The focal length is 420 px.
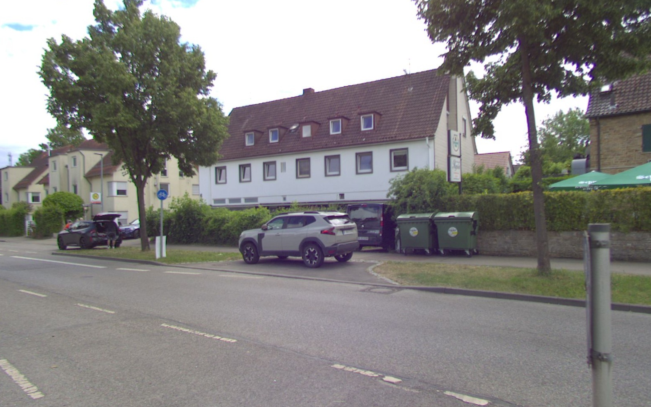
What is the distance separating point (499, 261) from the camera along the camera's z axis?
41.3ft

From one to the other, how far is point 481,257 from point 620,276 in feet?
16.0

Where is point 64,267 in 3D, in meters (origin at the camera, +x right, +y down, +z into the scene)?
(-9.53, 2.25, 15.03)

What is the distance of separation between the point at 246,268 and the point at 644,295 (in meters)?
9.86

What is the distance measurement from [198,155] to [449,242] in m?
11.7

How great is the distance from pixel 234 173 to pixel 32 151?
1913 inches

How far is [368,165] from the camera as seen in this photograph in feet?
93.8

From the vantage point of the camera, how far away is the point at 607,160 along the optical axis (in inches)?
925

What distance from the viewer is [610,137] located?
23.5 m

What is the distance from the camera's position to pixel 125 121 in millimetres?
15613

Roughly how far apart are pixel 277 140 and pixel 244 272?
74.9 ft

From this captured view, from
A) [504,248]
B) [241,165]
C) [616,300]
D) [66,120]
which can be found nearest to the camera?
[616,300]

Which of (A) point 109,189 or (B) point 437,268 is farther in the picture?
(A) point 109,189

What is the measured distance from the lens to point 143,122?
1855 centimetres

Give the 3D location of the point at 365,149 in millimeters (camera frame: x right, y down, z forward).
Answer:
(2703, -3563, 28426)

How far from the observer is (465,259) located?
13454 millimetres

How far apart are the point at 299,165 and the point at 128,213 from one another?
1967cm

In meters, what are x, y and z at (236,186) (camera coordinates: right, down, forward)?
(-7.30, -1.35, 34.30)

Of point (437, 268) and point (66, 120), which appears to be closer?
point (437, 268)

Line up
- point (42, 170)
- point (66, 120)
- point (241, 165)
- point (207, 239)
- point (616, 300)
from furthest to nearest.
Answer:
point (42, 170), point (241, 165), point (207, 239), point (66, 120), point (616, 300)

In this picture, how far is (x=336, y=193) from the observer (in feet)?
97.0

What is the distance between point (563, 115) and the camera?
186ft
